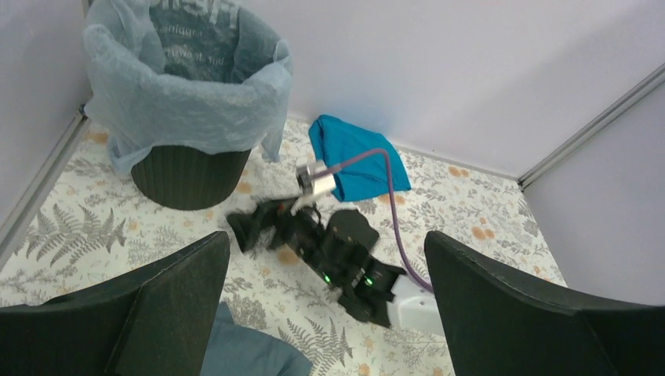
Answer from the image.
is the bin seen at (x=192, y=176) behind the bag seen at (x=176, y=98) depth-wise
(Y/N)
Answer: Y.
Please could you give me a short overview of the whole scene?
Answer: A dark container with a pale blue plastic liner stands on a light patterned surface, with plain pale walls around it. Two pieces of folded blue cloth lie on the surface, and a black and white jointed device with a purple cable is in the middle of the view. Two dark gripper fingers reach in from the bottom corners.
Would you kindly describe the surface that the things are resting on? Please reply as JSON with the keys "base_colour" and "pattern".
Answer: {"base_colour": "off-white", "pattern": "leaves and small spots"}
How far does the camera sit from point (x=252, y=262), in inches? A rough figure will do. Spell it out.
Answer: Twenty-two inches.
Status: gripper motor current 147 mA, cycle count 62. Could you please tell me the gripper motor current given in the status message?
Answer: The gripper motor current is 147 mA.
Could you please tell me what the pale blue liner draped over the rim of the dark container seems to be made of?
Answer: It seems to be made of thin, slightly see-through plastic.
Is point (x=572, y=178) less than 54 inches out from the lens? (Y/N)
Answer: Y.
